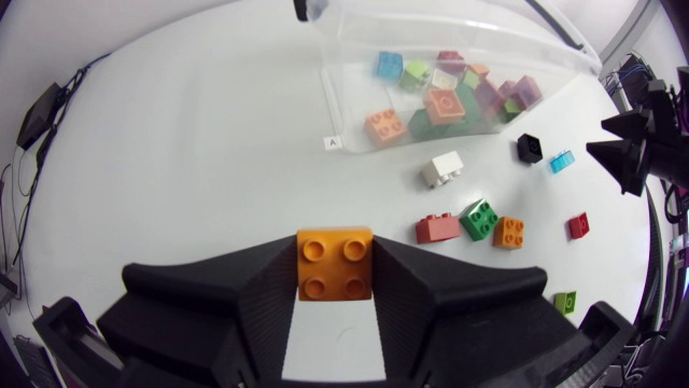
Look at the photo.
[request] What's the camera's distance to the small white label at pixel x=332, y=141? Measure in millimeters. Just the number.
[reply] 257
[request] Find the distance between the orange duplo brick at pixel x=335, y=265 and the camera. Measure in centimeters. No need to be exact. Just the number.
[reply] 9
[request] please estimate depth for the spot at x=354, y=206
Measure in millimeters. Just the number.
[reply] 233
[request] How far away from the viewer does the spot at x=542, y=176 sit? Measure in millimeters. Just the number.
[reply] 252
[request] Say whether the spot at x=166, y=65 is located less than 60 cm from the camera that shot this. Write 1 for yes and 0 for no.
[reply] 1
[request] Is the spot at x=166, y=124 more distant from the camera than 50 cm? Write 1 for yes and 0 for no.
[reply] 0
